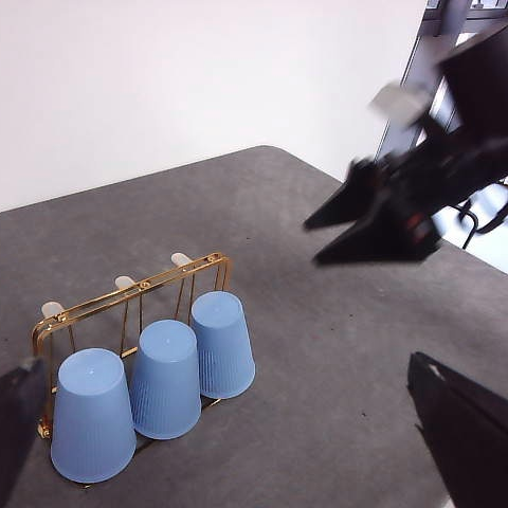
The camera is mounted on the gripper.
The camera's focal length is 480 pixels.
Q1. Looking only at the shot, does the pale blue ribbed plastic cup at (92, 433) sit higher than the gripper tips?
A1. No.

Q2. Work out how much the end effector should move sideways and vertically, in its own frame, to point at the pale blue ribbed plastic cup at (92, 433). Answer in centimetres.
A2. To center the pale blue ribbed plastic cup at (92, 433) on the tool axis, the gripper moves 12 centimetres to the left and 23 centimetres down.

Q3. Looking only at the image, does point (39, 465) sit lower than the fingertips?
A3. Yes.

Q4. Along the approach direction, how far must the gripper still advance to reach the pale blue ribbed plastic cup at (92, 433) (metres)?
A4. The pale blue ribbed plastic cup at (92, 433) is 0.25 metres ahead.

